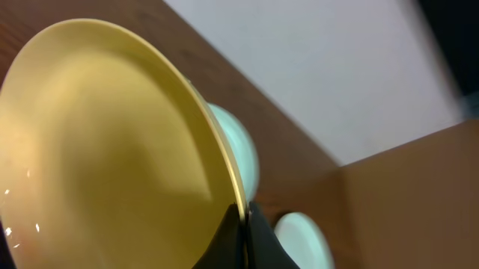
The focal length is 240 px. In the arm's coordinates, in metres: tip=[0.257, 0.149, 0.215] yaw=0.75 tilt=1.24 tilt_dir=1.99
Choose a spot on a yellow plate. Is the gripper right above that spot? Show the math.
Yellow plate: at (105, 150)
Where the gripper would land: (148, 252)
Offset right in the picture ≈ -0.041 m
Offset up in the picture ≈ 0.049 m
Picture right, in the arm's axes = (cos(yaw), sin(yaw)) = (cos(0.75), sin(0.75)) = (0.732, 0.682)
Picture up, in the arm's axes = (-sin(yaw), cos(yaw)) = (-0.682, 0.732)
Move = offset right × picture right + offset up × picture up = -0.041 × (0.732, 0.682) + 0.049 × (-0.682, 0.732) = (-0.063, 0.008) m
Goal = tip + move = (0.257, 0.149) + (-0.063, 0.008) = (0.194, 0.157) m
Distance to move = √((-0.063)² + 0.008²) = 0.064 m
Lined up (within 0.02 m)? 0.064 ≥ 0.02, so no
